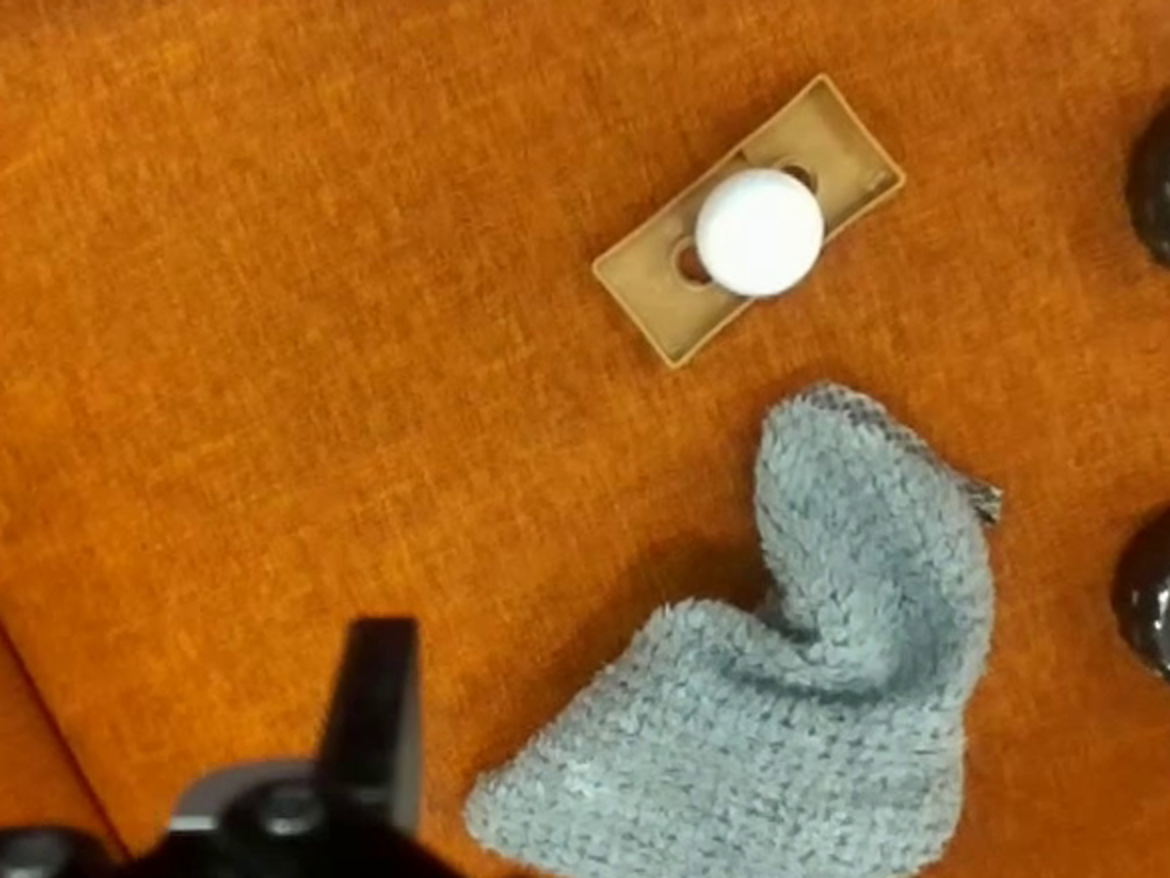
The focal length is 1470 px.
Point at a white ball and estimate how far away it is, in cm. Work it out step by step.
Position in the image: (763, 223)
Opposite edges: (713, 279), (804, 187)
Span in the image = √((804 - 713)² + (279 - 187)²) = 129 px
Real span ≈ 3.7 cm
Distance = focal length · real span / span in the image = 1470 · 3.7 / 129 = 42.2 cm
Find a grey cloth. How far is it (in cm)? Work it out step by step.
Position in the image: (737, 783)
Opposite edges: (662, 608), (951, 836)
Span in the image = √((951 - 662)² + (836 - 608)²) = 368 px
Real span ≈ 10.5 cm
Distance = focal length · real span / span in the image = 1470 · 10.5 / 368 = 41.9 cm
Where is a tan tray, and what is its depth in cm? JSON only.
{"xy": [817, 143], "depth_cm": 44.9}
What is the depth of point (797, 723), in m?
0.41
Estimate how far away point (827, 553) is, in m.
0.42
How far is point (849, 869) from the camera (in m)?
0.42
